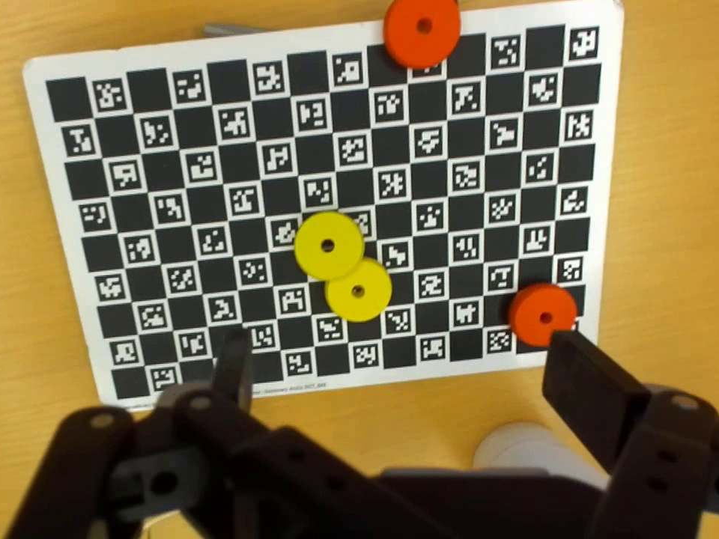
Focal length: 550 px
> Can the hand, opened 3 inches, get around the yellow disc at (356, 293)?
Yes.
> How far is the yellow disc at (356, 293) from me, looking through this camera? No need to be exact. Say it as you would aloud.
Twelve inches.
